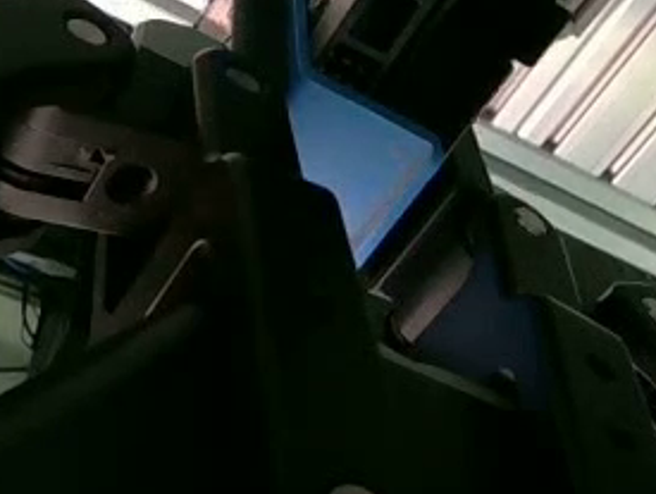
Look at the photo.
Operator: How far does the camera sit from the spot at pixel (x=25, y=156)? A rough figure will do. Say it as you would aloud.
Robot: one hundred three millimetres
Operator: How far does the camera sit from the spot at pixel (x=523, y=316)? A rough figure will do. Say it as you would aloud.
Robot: one hundred seven millimetres
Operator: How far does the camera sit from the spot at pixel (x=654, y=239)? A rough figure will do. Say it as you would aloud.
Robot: five hundred forty-eight millimetres
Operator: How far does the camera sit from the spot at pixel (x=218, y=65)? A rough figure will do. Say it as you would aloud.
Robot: one hundred eleven millimetres
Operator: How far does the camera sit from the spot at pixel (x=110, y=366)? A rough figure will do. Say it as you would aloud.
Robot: seventy-six millimetres
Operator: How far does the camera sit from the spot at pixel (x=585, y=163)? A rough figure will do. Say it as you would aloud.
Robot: five hundred eight millimetres
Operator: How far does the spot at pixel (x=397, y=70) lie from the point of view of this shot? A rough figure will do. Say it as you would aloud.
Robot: one hundred thirty-one millimetres
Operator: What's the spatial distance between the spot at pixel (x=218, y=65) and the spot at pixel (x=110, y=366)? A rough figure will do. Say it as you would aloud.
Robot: forty-seven millimetres
